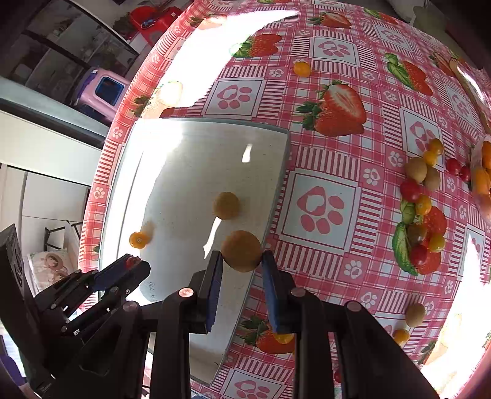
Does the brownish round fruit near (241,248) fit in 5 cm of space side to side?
Yes
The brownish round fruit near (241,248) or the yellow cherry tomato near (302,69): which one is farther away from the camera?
The yellow cherry tomato
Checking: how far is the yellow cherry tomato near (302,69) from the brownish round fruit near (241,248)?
21.8 cm
